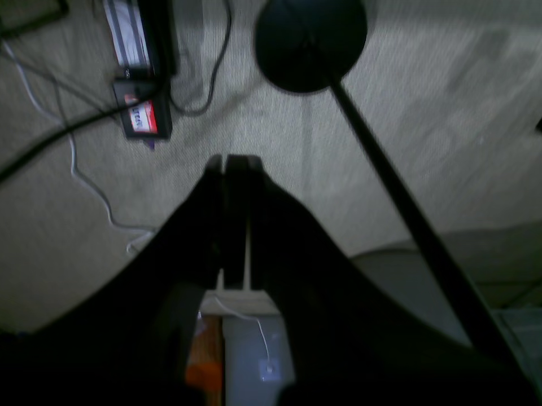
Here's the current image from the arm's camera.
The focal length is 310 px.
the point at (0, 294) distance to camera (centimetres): 111.6
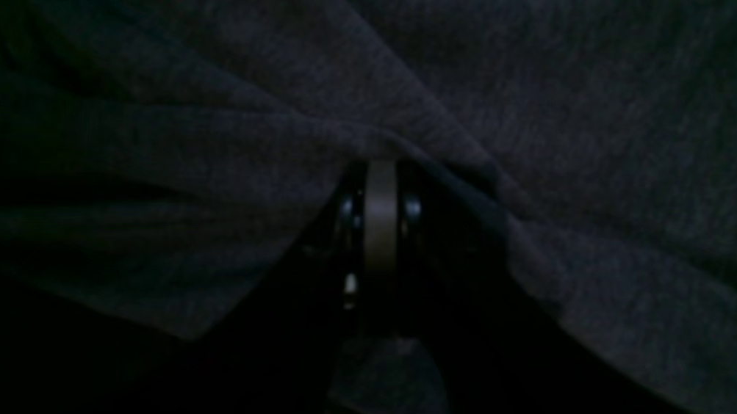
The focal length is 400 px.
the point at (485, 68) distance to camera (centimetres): 12.3
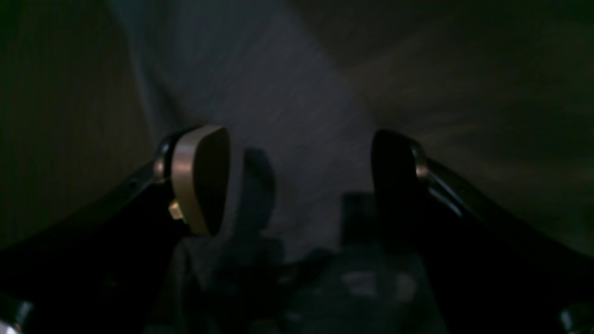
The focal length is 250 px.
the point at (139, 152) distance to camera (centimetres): 17.5
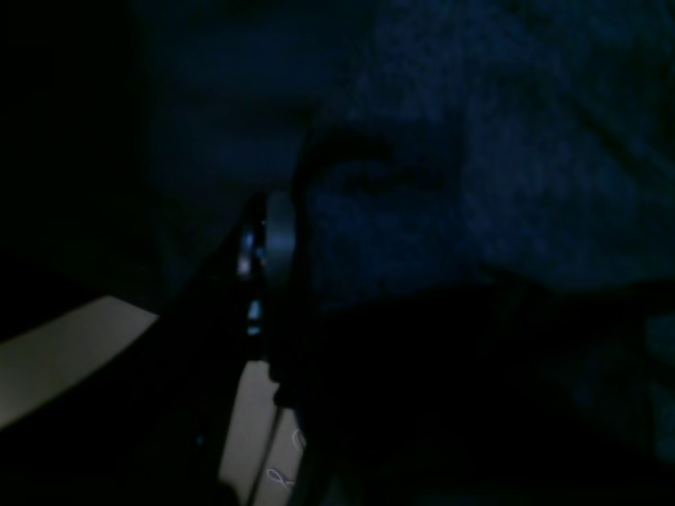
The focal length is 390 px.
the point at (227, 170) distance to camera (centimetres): 16.7
